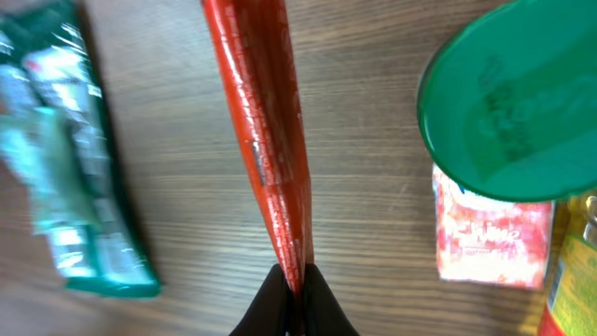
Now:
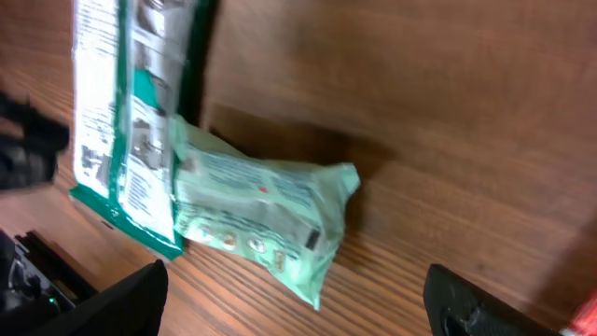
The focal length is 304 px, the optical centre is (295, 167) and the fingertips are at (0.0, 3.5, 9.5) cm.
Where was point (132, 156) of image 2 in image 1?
[100, 235]
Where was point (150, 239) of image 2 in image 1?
[135, 290]
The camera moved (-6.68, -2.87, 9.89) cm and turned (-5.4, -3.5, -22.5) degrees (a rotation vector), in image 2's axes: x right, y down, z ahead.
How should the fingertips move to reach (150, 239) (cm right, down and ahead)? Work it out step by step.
Same point in image 1: (135, 290)
Lens distortion: small
Corrected for the turn = (135, 290) rotated by (5.4, 3.5, 22.5) degrees = (134, 193)
Parallax in y = 193 - 239 = -46 px
Pixels from centre = 193 - 167 = 26 px
Depth = (focal length * move down - pixels from centre * move ahead) / parallax = (304 * (-2.87) - 26 * 9.89) / (-46) = (-872.48 - 257.14) / (-46) = -1129.62 / (-46) = 24.6 cm
Right of the camera = (x - centre x) * depth / focal length = (150 - 295) * 24.6 / 304 = -11.7 cm
Down from the camera = (y - centre y) * depth / focal length = (239 - 167) * 24.6 / 304 = 5.8 cm
From the fingertips = (right, down, depth) - fingertips = (-11.7, 5.8, 24.6) - (0.0, 3.5, 9.5) = (-11.7, 2.3, 15.1) cm
Would the fingertips close on that exact spot? no
